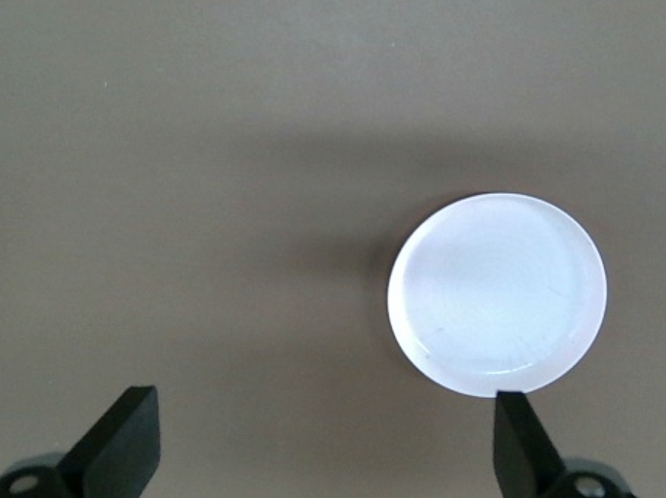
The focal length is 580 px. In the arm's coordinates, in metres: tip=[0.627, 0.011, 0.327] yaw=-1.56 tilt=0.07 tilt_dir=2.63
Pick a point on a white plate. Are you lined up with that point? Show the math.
White plate: at (499, 281)
Spot straight below the gripper: (366, 196)
Offset right in the picture ≈ 0.115 m
Offset up in the picture ≈ -0.076 m
Picture right, in the arm's axes = (cos(yaw), sin(yaw)) = (cos(-1.56), sin(-1.56)) = (0.011, -1.000)
Picture up, in the arm's axes = (-sin(yaw), cos(yaw)) = (1.000, 0.011)
Move = offset right * picture right + offset up * picture up = 0.115 * (0.011, -1.000) + (-0.076) * (1.000, 0.011) = (-0.075, -0.116) m
Target = tip + move = (0.627, 0.011) + (-0.075, -0.116) = (0.552, -0.105) m
Length of the move = sqrt((-0.075)^2 + (-0.116)^2) = 0.138 m
Lined up (within 0.02 m)? 0.138 >= 0.02, so no
